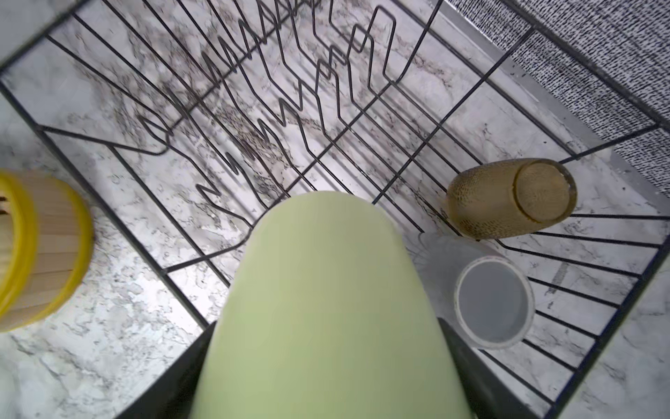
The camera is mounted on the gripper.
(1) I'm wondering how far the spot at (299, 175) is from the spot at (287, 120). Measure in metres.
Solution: Roughly 0.069 metres.
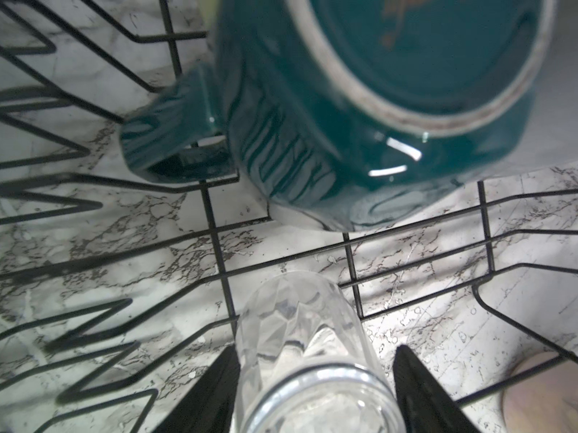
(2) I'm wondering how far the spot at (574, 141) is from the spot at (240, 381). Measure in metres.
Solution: Roughly 0.158 metres.
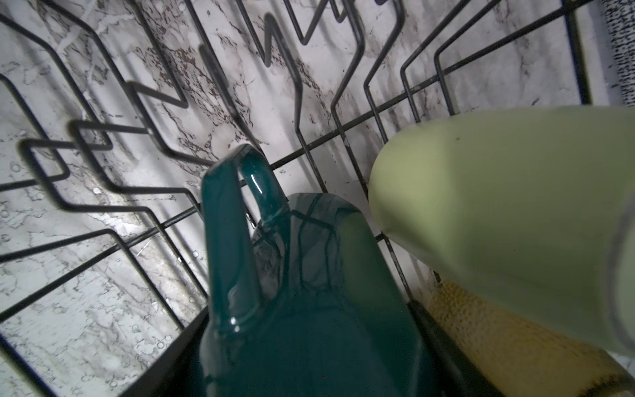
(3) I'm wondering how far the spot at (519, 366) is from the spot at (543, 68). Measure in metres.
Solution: Roughly 0.208 metres.
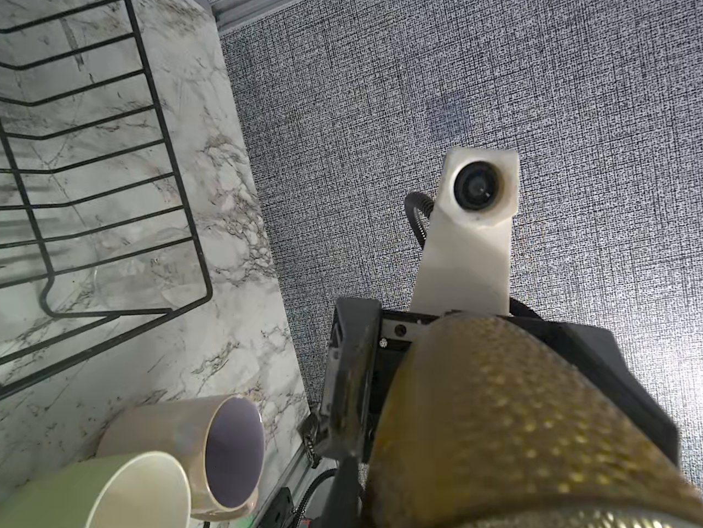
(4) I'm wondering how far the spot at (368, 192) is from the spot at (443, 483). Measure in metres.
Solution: Roughly 0.640 metres.
